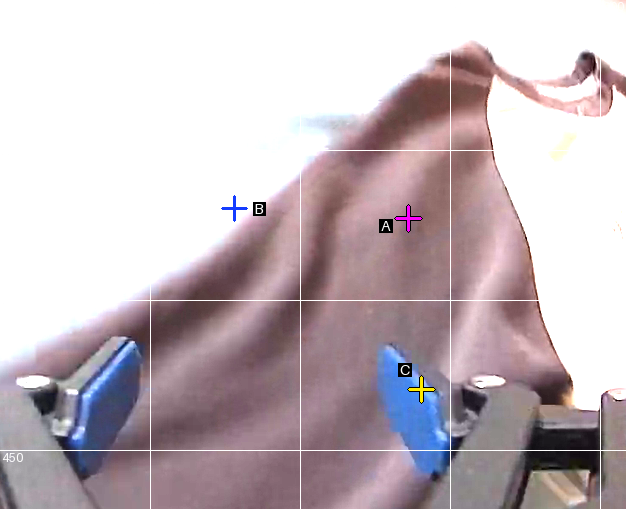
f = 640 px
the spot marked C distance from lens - 4.4 inches.
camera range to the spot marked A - 11.0 inches.
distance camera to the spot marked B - 10.1 inches.
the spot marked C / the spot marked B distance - 6.4 inches.
